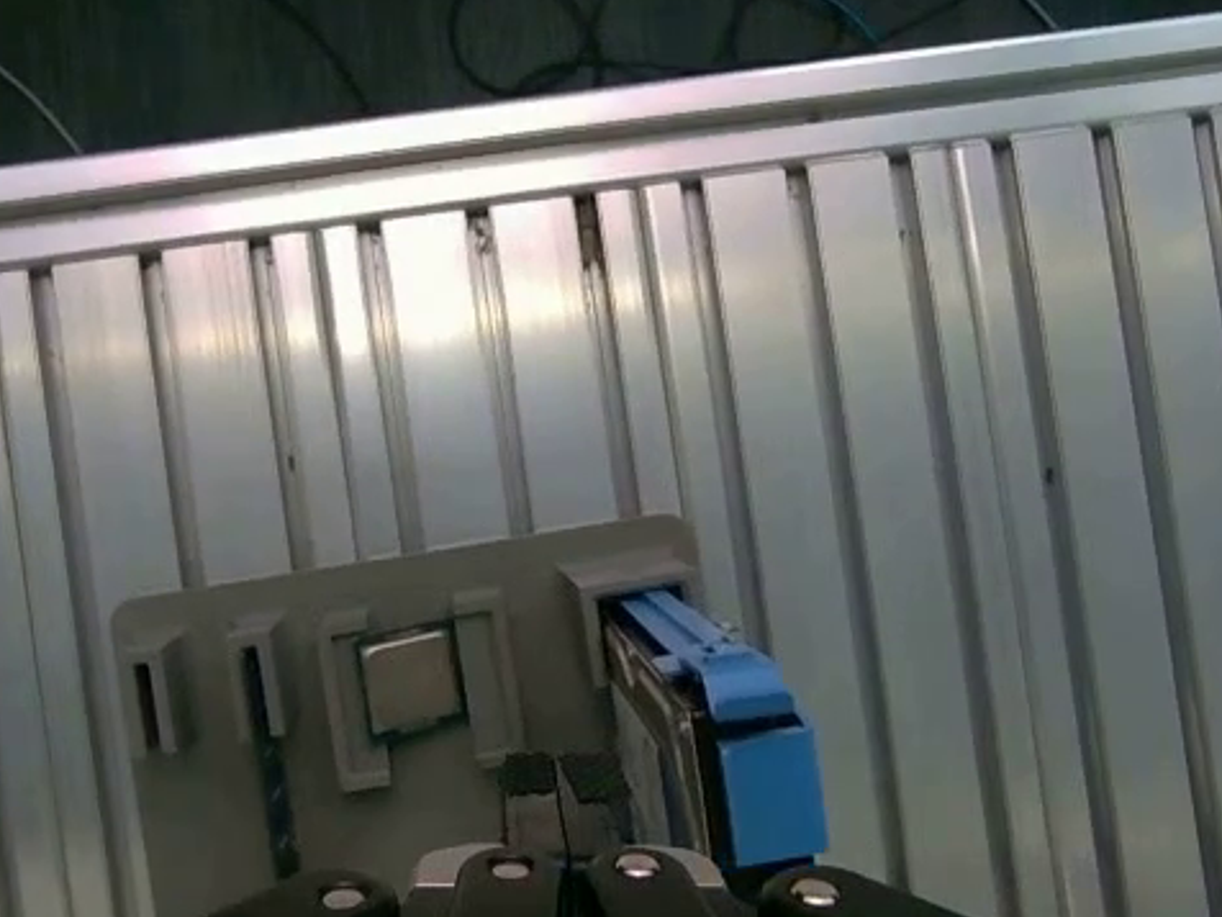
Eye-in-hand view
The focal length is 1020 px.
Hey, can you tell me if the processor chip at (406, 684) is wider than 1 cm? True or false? True
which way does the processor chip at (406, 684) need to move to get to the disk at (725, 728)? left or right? Right
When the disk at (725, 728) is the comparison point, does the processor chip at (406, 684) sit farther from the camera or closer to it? Farther
